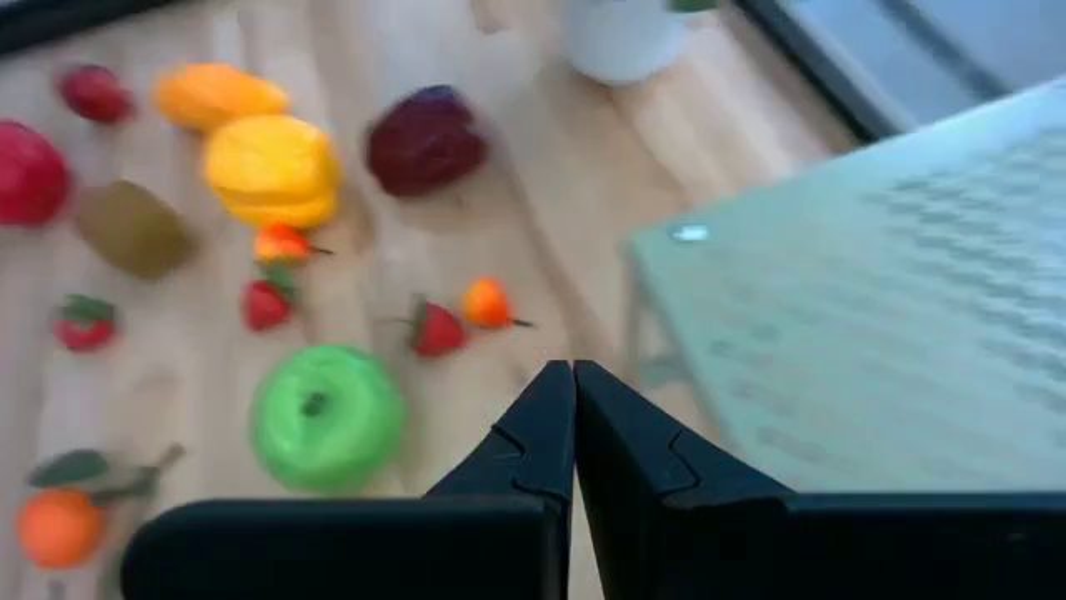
Operator: Which way does the green apple slide in the picture if it's pulled toward the small orange fruit at column 60, row 519, right or left?
Robot: left
Operator: Where, right or left, would the small orange fruit at column 60, row 519 be in a left-right mirrored copy of the picture?
Robot: right
Operator: Which way must the camera pan, right or left, for the green apple to arrive at the middle of the frame?
Robot: left
